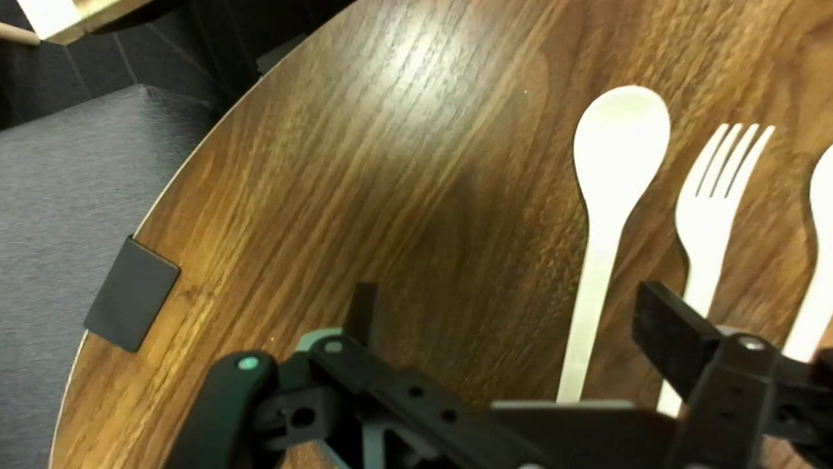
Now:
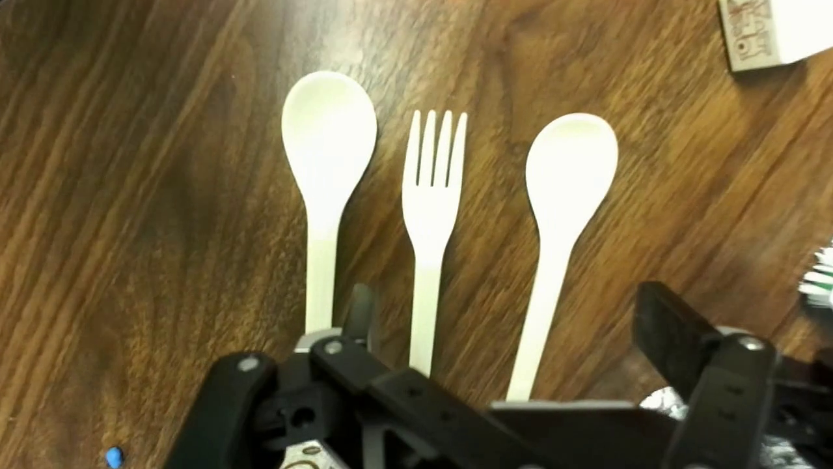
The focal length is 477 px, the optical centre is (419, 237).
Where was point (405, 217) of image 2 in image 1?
[678, 227]
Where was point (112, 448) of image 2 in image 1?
hidden
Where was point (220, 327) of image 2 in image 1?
[484, 331]
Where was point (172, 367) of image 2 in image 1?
[434, 366]
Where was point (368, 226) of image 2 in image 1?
[637, 236]
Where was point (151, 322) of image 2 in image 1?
[420, 324]
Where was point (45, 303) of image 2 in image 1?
[328, 304]
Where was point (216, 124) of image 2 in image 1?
[504, 137]
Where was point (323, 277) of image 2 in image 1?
[597, 285]
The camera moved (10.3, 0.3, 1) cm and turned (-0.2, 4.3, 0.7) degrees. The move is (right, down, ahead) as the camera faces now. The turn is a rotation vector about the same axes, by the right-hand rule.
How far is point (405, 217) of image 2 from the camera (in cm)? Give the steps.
In image 1: (678, 227)
Lens distortion: small
With the camera's turn undone = (678, 227) rotated by (0.2, -4.3, -0.7) degrees = (633, 223)
Shift in x = 633 - 405 = 228 px
Pixels from centre = 633 - 419 = 214 px
Depth = (focal length * move right - pixels from centre * move ahead) / shift = (477 * 10.3 - 214 * 1) / 228 = (4913.1 - 214) / 228 = 4699.1 / 228 = 20.6 cm
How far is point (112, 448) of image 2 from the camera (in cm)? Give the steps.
In image 1: hidden, so can't triangulate
Estimated depth ~ 22.2 cm
